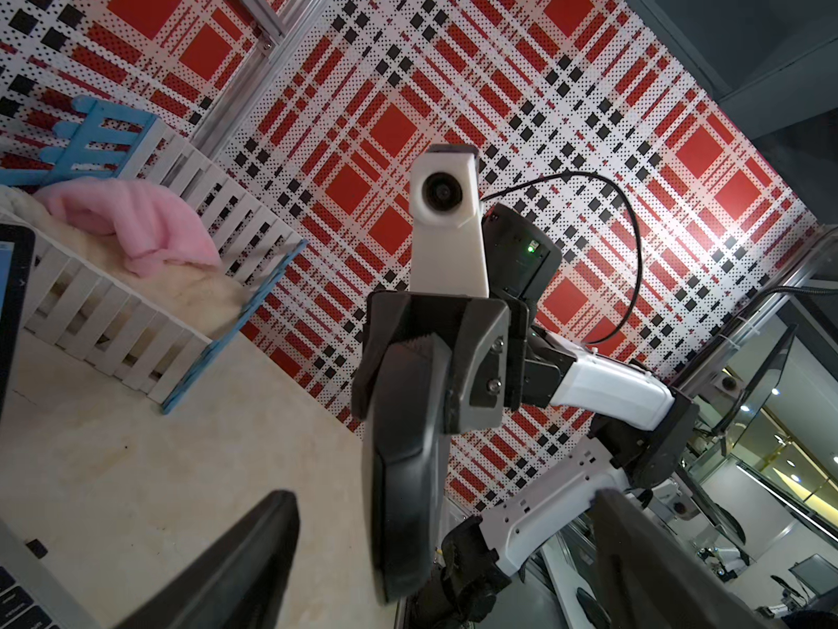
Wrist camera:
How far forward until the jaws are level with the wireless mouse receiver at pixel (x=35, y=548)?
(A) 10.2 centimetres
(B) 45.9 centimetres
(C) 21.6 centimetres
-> A
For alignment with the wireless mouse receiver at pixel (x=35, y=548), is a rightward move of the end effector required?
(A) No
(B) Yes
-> A
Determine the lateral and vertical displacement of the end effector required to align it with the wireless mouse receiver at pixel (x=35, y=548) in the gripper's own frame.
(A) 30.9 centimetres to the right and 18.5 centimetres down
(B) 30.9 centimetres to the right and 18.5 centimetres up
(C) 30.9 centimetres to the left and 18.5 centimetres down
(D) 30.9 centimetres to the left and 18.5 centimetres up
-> C
